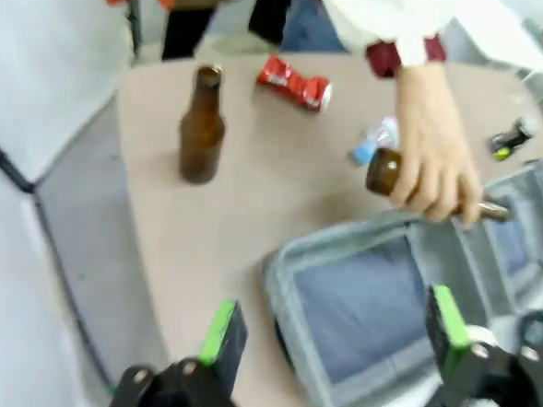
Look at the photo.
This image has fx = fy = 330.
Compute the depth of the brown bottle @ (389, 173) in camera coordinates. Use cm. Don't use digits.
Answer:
Thirty-two centimetres
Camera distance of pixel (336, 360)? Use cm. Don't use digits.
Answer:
Forty-one centimetres
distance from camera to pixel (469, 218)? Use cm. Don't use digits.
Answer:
Thirty-two centimetres
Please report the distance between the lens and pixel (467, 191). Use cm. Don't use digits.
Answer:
Thirty-one centimetres
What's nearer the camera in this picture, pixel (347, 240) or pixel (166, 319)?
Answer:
Pixel (166, 319)
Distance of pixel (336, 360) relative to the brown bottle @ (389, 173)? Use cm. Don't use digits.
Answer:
Twenty-six centimetres
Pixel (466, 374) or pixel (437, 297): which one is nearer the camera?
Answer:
Pixel (466, 374)
